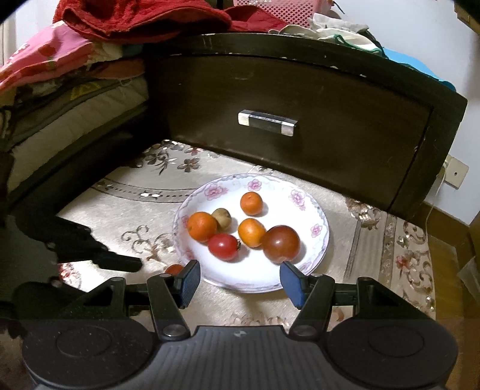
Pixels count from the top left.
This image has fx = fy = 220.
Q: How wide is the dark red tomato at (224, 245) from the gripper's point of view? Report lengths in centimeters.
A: 3.3 cm
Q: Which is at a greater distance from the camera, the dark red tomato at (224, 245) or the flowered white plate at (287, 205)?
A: The flowered white plate
